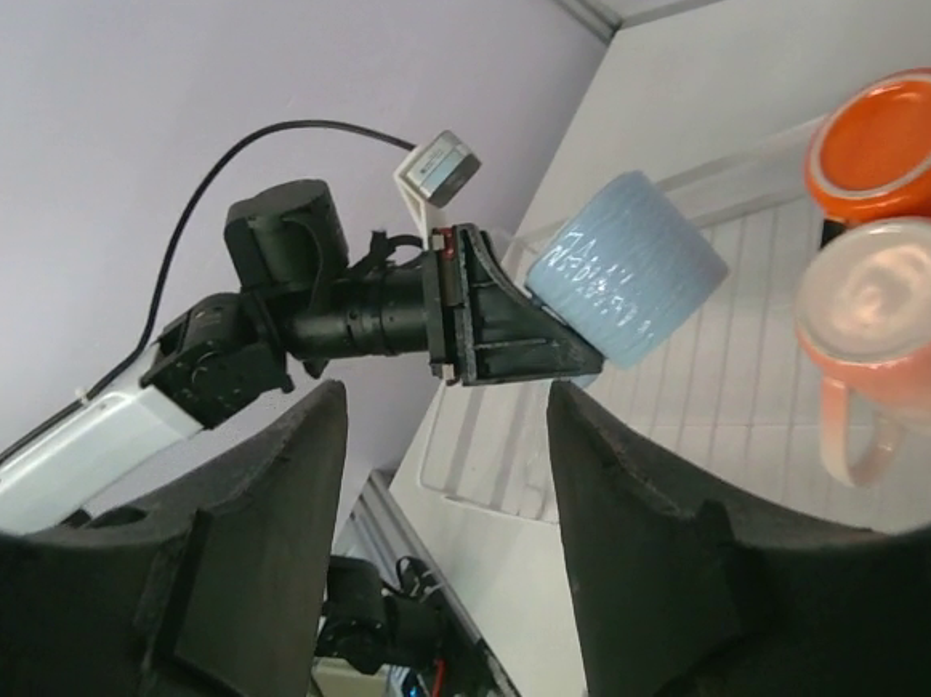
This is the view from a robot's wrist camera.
What is the depth value of the orange cup at pixel 893,145 in centimetres? Just the number.
Answer: 30.7
Of the two, the blue cup at pixel 628,268 and the peach-pink cup at pixel 877,313, which one is farther back?
Answer: blue cup
How broad is the blue cup at pixel 628,268 in centimetres? Just the number.
Answer: 9.1
Depth reading at the rack at pixel 709,393 in centimetres? Just the number.
Answer: 49.1
